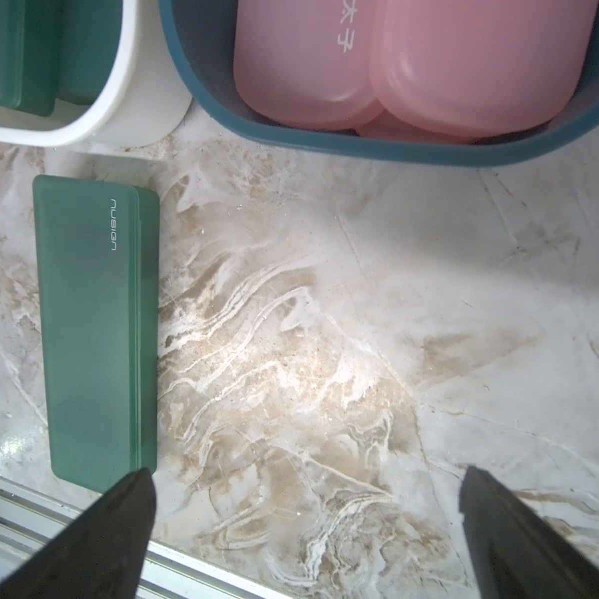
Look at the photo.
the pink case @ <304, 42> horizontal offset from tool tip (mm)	left by 3
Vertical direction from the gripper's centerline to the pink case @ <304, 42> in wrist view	up
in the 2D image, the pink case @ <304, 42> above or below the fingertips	above
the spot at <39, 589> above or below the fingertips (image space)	below
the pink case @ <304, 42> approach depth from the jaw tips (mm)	100
